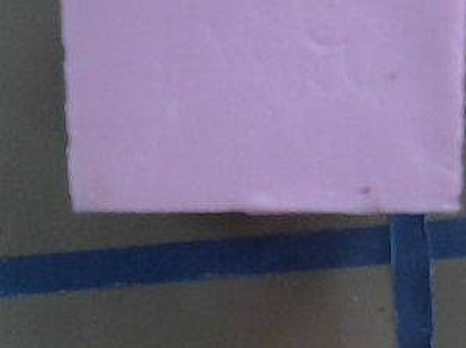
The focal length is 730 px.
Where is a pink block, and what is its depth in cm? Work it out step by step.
Location: (266, 0)
Opposite edges: (64, 31), (465, 31)
Apparent size = 465 − 64 = 401 px
Physical size ≈ 6.2 cm
Distance from the camera = focal length × physical size ÷ apparent size = 730 × 6.2 ÷ 401 = 11.3 cm
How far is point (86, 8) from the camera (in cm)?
11.0
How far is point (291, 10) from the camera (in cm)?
11.2
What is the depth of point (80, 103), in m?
0.112
